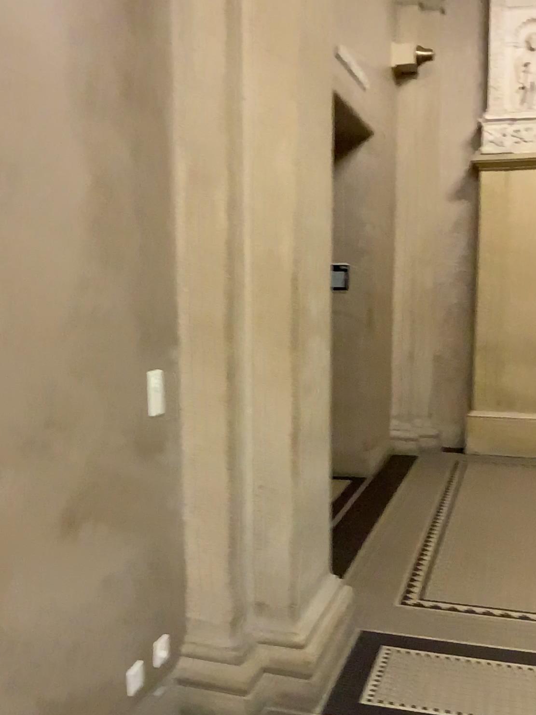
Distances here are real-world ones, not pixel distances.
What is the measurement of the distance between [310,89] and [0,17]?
135 cm

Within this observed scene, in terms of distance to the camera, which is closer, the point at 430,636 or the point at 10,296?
the point at 10,296

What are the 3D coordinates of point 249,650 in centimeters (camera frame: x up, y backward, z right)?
(-105, -273, -7)

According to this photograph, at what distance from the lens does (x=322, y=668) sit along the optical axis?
2.79m

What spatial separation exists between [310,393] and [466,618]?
1356 millimetres

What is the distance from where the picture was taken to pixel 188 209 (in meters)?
2.55

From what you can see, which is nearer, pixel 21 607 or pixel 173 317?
pixel 21 607

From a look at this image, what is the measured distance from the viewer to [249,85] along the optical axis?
2670 mm

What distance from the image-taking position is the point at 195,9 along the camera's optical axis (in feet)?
8.27

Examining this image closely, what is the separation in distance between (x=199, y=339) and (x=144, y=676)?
111 centimetres

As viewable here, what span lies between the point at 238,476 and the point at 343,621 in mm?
904

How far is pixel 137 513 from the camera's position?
7.83ft

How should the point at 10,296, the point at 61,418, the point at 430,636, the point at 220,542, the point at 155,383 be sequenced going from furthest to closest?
the point at 430,636 > the point at 220,542 > the point at 155,383 > the point at 61,418 > the point at 10,296

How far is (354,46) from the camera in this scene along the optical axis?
4035 mm

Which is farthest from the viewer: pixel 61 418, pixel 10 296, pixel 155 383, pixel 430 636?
pixel 430 636

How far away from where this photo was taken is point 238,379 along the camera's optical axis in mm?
2728

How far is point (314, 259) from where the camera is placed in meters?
2.96

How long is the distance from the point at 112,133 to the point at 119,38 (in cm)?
27

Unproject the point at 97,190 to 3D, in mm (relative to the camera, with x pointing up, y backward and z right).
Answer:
(450, -2126, -461)

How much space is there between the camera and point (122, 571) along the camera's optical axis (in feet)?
7.55

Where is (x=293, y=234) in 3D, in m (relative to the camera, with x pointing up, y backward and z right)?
(0.44, -2.77, 0.09)

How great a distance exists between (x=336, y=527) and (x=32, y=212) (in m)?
3.30
